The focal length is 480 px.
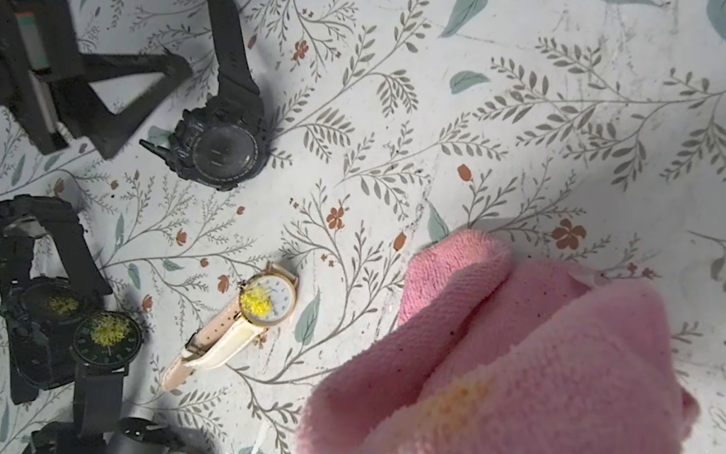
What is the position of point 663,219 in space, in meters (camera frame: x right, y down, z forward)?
(0.132, -0.004, 0.189)

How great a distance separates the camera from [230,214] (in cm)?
35.1

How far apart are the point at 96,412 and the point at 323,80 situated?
25.4cm

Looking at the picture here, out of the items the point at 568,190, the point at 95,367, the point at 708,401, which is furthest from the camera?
the point at 95,367

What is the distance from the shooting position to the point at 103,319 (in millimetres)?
370

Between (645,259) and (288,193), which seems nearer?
(645,259)

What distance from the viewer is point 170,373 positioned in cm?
33.4

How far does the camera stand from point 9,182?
53.8 centimetres

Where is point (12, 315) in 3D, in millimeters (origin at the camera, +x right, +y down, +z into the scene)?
(-235, 59, 381)

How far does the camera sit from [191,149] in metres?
0.311

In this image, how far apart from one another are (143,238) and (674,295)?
36.8cm

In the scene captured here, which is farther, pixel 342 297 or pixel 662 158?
pixel 342 297

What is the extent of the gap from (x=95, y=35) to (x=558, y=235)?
0.454 metres

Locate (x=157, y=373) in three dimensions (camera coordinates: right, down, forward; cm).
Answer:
(-13.9, 9.8, 36.6)

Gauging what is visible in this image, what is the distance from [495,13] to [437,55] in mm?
38

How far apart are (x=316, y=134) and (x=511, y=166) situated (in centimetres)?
13.4

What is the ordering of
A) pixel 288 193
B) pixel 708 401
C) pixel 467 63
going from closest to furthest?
pixel 708 401 → pixel 467 63 → pixel 288 193

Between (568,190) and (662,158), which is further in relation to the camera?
(568,190)

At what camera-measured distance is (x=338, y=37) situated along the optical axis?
32.1 centimetres

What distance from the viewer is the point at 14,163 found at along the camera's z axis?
0.541 meters

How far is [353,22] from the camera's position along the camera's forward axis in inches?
12.47

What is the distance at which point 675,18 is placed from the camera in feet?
0.661
